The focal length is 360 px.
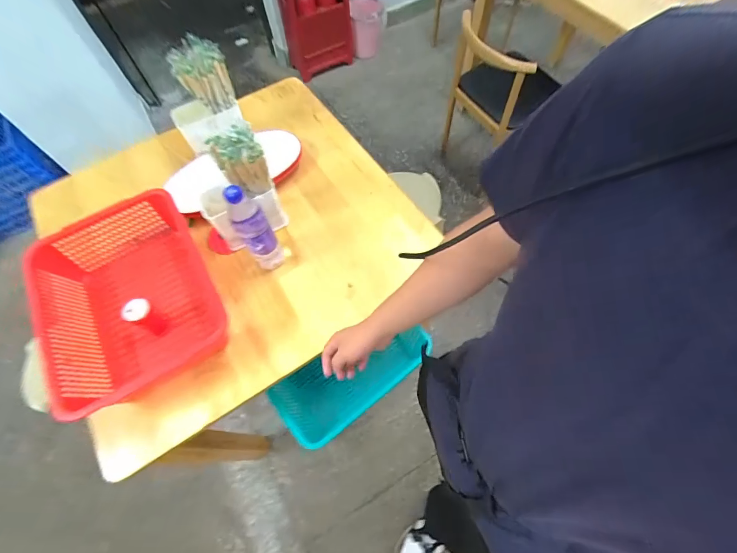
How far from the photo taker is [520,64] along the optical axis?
3.784ft

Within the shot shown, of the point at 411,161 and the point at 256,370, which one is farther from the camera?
the point at 411,161

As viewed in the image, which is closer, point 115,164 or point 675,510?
point 675,510

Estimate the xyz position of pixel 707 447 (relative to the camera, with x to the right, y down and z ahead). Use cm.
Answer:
(18.1, 9.1, 19.4)

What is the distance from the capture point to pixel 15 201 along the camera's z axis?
66.23 inches

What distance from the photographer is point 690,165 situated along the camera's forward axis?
178 millimetres

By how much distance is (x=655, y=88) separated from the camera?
19.0 cm

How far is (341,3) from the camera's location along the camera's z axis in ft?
6.970

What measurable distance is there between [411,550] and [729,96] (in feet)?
4.324

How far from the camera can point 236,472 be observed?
50.85 inches

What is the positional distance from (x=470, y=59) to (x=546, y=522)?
5.526 ft

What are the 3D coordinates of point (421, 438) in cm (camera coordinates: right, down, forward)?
(18.9, 58.0, 130.0)

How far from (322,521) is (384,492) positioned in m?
0.221

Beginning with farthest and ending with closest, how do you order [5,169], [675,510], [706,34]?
[5,169], [675,510], [706,34]

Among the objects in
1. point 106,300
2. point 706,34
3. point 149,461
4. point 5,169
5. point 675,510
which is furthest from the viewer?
point 5,169

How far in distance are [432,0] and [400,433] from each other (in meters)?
2.599

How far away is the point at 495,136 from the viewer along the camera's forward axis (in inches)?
61.06

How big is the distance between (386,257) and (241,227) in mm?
305

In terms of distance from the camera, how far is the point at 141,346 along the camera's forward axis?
28.40 inches

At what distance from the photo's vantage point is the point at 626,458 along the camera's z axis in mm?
239

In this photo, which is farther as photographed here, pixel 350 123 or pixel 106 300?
pixel 350 123

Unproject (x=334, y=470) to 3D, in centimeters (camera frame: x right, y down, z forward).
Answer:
(-12.0, 68.1, 127.8)

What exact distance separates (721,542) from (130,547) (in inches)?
64.15
